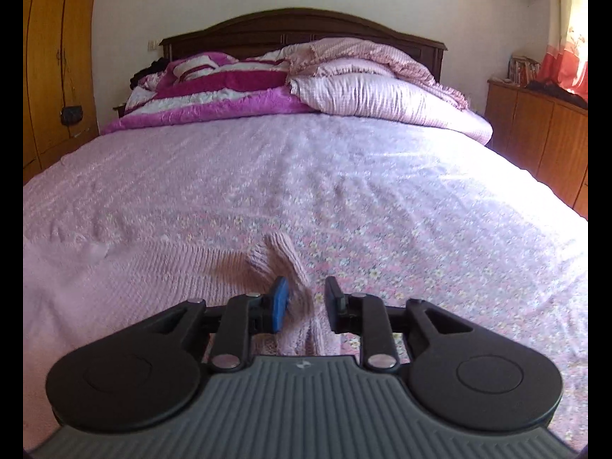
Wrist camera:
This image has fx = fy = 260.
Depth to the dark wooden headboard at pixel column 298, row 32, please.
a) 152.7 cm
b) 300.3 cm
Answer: a)
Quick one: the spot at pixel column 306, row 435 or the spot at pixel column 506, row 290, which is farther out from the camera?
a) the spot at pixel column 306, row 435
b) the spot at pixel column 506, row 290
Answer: b)
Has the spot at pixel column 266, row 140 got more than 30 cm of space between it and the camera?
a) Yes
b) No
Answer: a)
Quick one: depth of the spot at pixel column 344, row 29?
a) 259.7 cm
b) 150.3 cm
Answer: b)
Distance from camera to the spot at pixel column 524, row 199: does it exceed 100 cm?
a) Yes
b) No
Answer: b)
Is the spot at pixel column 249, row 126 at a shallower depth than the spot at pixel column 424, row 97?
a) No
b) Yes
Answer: b)
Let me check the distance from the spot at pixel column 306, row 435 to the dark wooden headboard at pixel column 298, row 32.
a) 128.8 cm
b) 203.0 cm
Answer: b)
